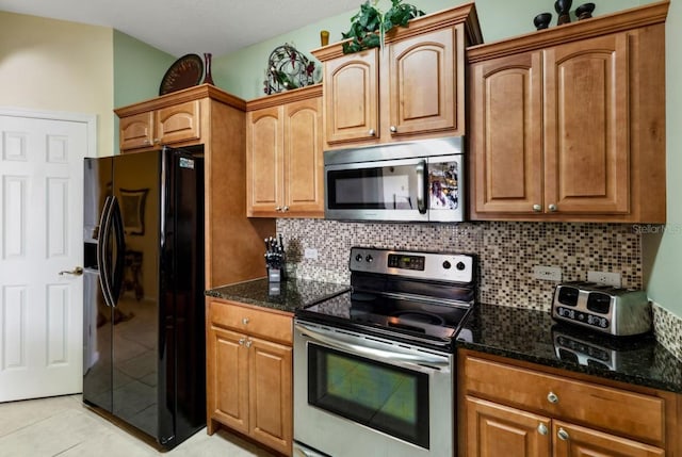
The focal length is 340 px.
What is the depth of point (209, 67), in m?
2.36
